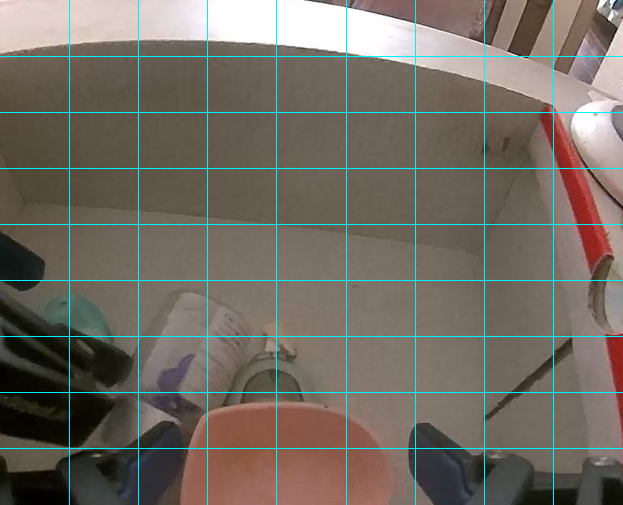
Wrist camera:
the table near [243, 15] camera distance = 43.4 cm
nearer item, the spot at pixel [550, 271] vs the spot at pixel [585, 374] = The spot at pixel [585, 374]
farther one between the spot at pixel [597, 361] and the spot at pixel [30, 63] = The spot at pixel [30, 63]
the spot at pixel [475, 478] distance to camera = 8.8 cm
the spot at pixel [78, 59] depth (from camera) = 18.8 cm
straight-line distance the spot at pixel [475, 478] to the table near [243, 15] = 45.6 cm
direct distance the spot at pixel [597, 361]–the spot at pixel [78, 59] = 23.1 cm
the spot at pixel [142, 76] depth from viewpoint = 19.7 cm
